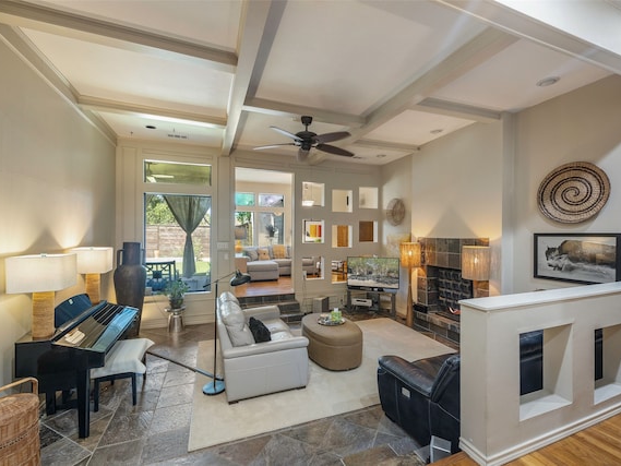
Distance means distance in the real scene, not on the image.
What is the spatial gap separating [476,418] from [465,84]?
313 centimetres

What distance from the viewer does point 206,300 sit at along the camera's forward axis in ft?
17.7

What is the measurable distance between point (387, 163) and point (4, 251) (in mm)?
6135

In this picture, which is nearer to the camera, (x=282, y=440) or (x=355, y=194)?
(x=282, y=440)

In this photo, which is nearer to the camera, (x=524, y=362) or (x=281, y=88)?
(x=524, y=362)

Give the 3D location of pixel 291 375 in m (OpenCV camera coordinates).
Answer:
(-0.20, 1.54, 3.04)

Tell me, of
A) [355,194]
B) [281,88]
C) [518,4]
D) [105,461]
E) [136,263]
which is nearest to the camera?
[518,4]

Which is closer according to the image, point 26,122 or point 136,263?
point 26,122

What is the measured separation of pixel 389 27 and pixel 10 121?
3060mm

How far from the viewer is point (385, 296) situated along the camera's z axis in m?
6.15

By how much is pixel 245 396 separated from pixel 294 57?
3320 mm

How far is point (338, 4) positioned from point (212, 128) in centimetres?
288

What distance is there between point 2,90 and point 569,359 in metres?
4.57

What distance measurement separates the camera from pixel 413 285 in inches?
212

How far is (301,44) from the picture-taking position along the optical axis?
240cm

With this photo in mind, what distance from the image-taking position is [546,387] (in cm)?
206

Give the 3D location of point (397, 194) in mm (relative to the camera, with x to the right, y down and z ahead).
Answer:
(1912, -835, 6119)

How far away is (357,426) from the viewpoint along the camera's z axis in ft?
8.20

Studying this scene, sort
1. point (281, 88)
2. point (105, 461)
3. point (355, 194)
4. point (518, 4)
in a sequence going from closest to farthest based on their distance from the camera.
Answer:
point (518, 4)
point (105, 461)
point (281, 88)
point (355, 194)

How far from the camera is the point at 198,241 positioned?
554cm

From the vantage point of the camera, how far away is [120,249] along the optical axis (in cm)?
491

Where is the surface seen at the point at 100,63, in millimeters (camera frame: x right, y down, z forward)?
(-2026, -1639, 2778)

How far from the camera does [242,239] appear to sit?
9.81 metres
